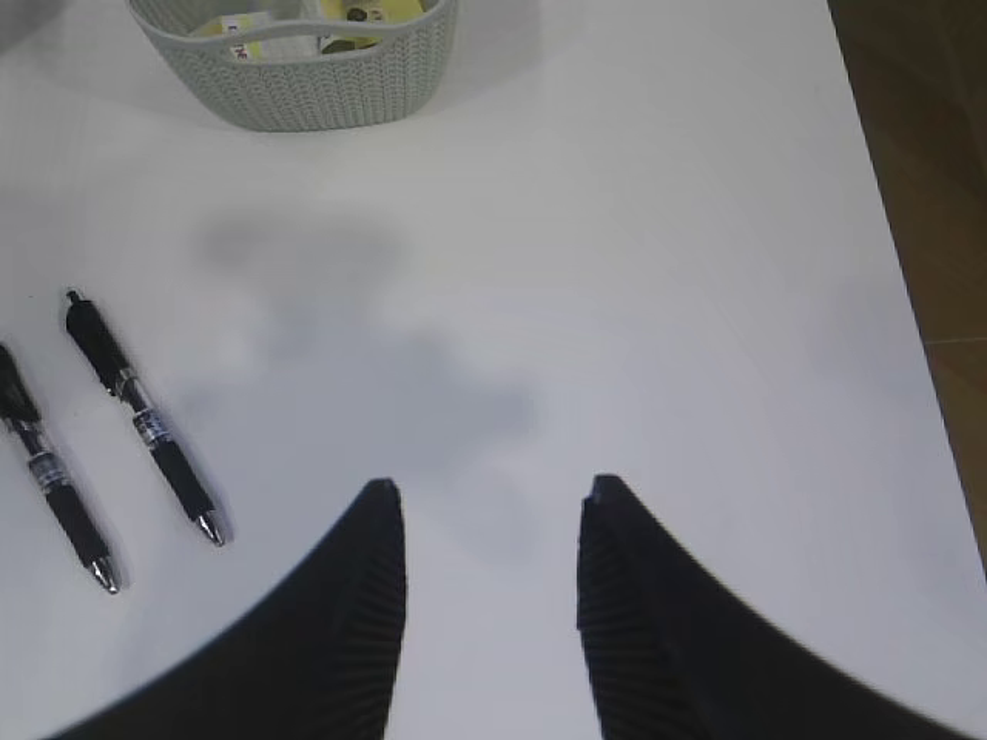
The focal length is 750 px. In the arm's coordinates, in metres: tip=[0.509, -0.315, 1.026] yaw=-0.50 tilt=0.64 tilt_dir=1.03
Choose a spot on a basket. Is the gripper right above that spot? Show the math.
Basket: pixel (293, 79)
Where the gripper would land: (465, 503)
Offset right in the picture ≈ -0.080 m
Offset up in the picture ≈ 0.193 m
Picture right, in the arm's axes = (cos(yaw), sin(yaw)) = (cos(-0.50), sin(-0.50)) = (0.878, -0.479)
Picture up, in the arm's axes = (-sin(yaw), cos(yaw)) = (0.479, 0.878)
Move = offset right × picture right + offset up × picture up = -0.080 × (0.878, -0.479) + 0.193 × (0.479, 0.878) = (0.022, 0.208) m
Goal = tip + move = (0.509, -0.315) + (0.022, 0.208) = (0.531, -0.107) m
Length of the move = √(0.022² + 0.208²) = 0.209 m
Lined up (within 0.02 m)? 0.209 ≥ 0.02, so no
